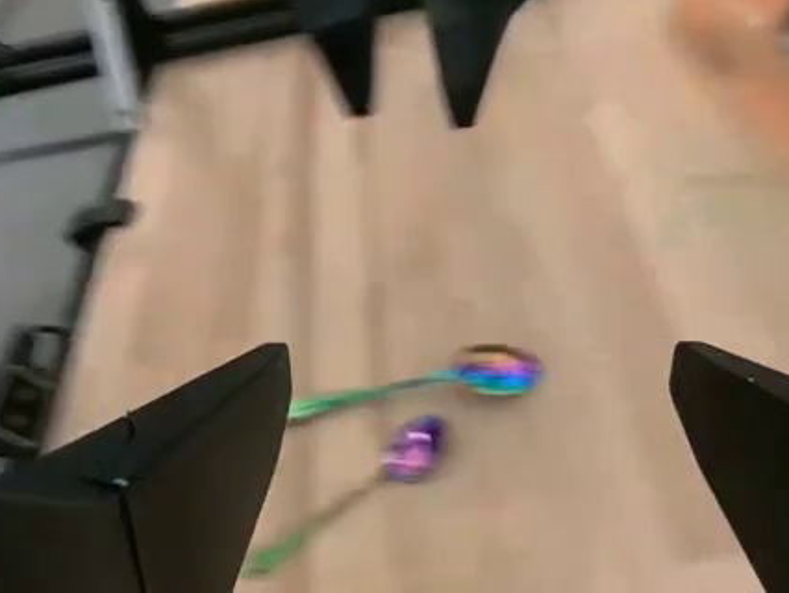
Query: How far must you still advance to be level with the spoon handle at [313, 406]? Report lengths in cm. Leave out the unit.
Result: 22.9
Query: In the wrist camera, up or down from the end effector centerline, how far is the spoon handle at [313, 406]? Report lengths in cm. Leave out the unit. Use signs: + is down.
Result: 16.3
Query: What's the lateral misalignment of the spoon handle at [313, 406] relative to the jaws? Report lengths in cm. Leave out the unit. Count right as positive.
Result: -7.9
